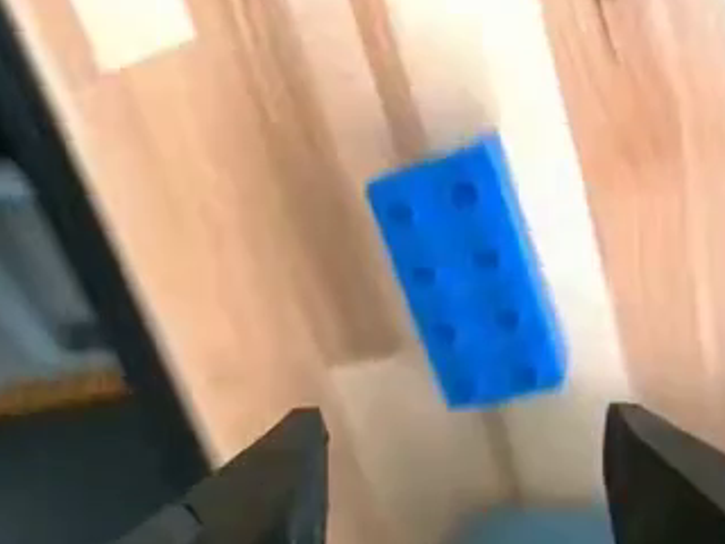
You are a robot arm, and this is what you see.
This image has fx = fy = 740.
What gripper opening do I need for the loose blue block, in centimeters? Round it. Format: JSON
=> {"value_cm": 3}
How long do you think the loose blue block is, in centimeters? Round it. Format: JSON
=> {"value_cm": 7}
